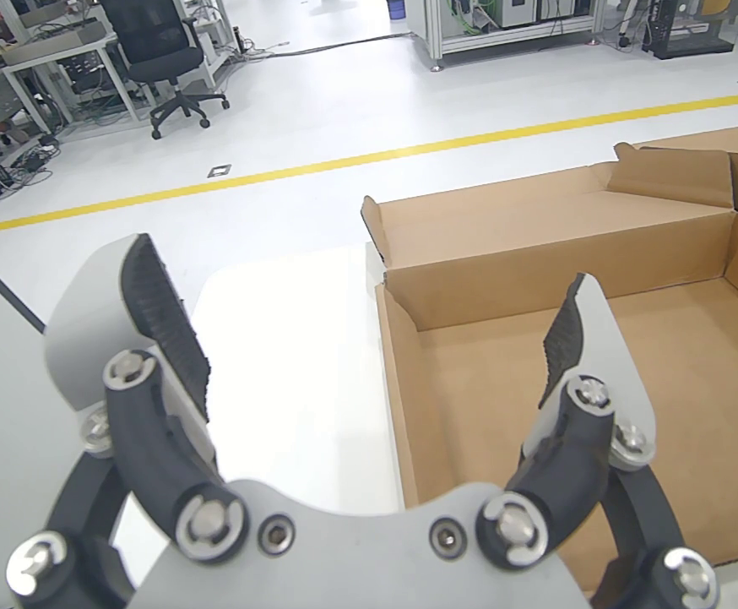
pixel x=399, y=142 distance from viewpoint: 2.07m
point-to-point distance pixel x=170, y=63–pixel x=156, y=154: 0.63m
camera depth of pixel x=714, y=227: 0.34m
pixel x=572, y=246 distance from lens: 0.34m
depth to pixel x=361, y=113: 2.39m
pixel x=156, y=154 depth estimate: 2.47m
